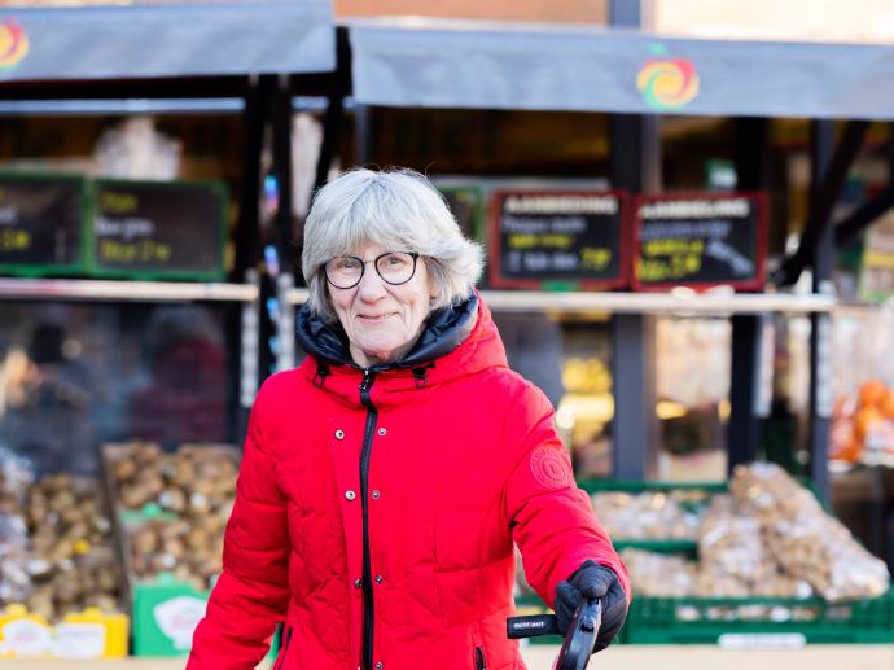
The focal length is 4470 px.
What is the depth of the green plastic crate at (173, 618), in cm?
1574.2
